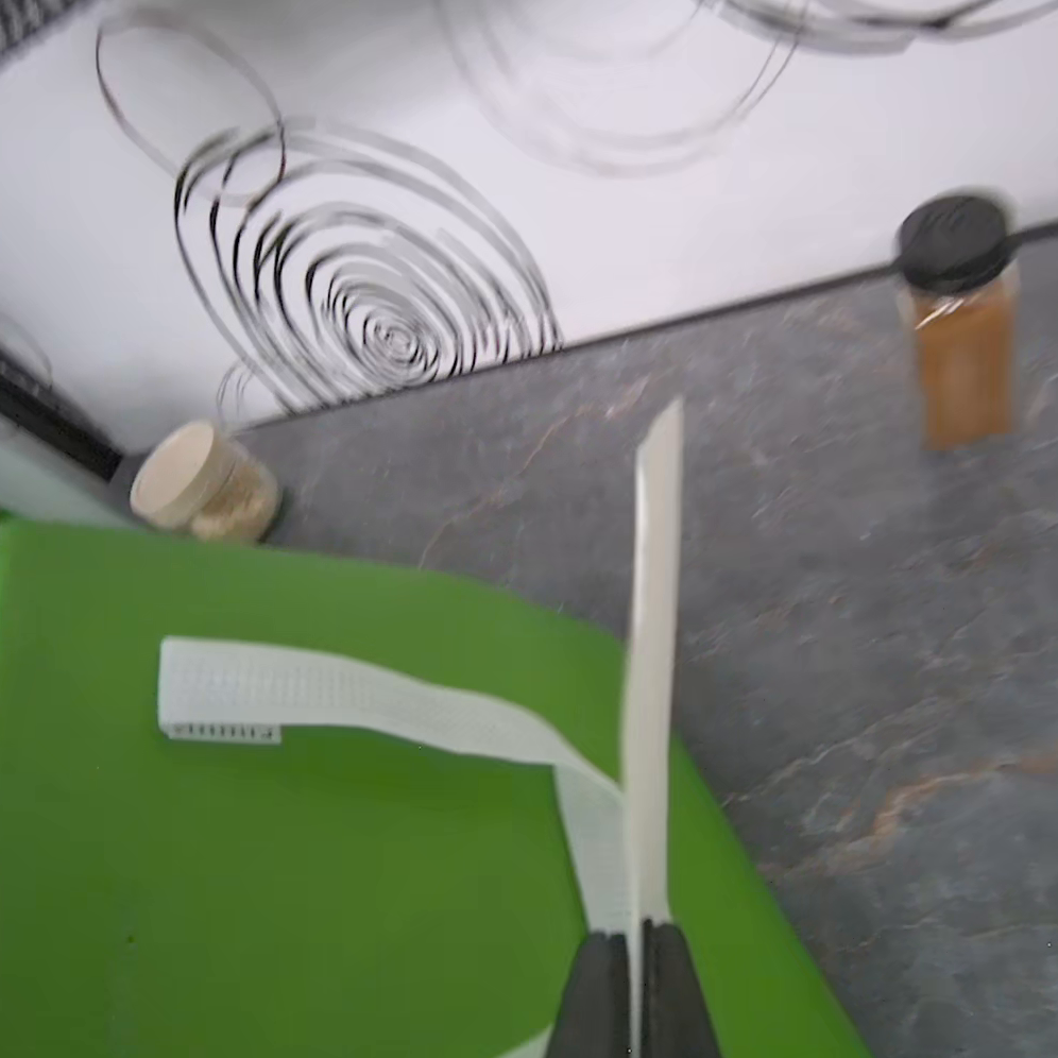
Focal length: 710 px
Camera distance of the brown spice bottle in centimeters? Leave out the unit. 30.2
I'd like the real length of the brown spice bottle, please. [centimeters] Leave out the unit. 10.6
